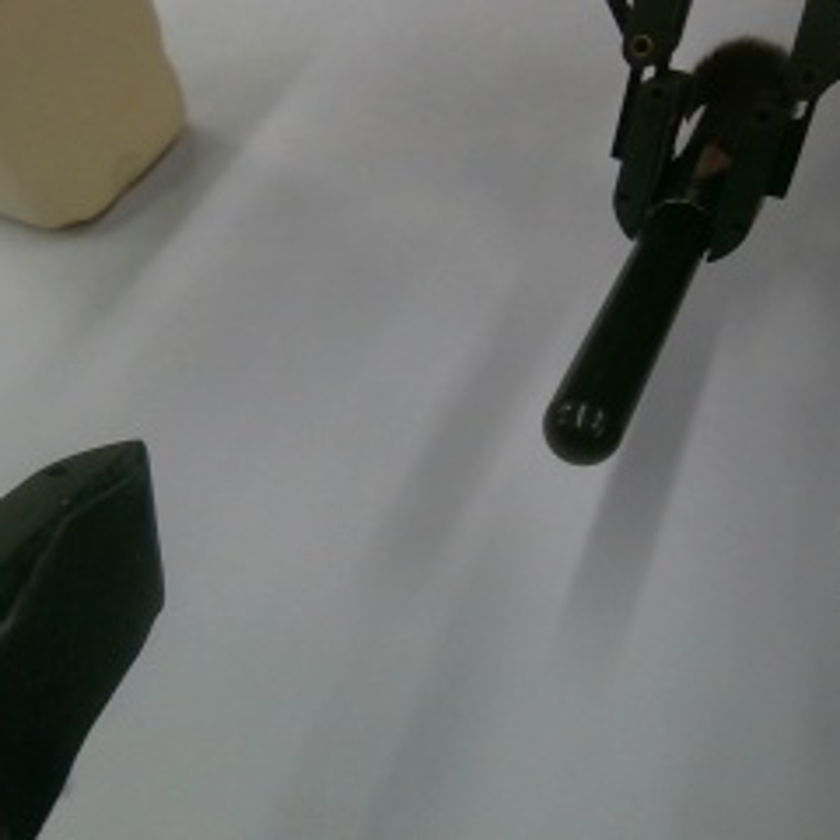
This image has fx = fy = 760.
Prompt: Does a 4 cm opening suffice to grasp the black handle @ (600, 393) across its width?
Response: Yes.

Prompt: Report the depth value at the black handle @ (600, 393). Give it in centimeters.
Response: About 15.4 cm from the camera.

